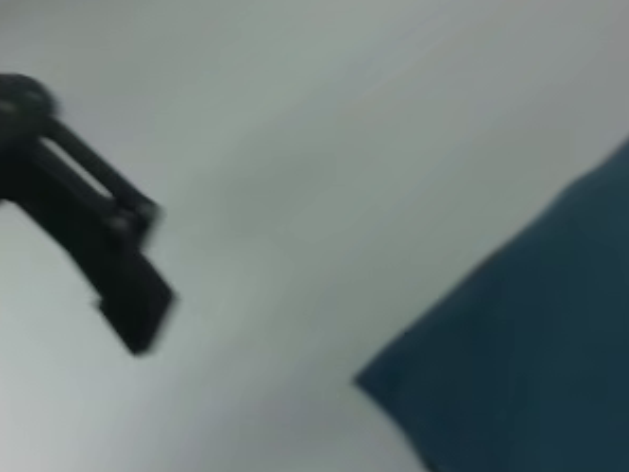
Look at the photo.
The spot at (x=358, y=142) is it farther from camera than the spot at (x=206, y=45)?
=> No.
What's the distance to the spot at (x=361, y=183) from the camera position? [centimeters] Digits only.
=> 47.4
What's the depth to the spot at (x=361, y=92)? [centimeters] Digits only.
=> 51.3
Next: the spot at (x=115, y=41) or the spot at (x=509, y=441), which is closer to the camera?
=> spot at (x=509, y=441)
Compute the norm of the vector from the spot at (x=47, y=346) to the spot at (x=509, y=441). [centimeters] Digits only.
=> 20.7
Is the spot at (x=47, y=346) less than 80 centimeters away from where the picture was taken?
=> Yes.
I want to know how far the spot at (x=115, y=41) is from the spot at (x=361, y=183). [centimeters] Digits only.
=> 22.0
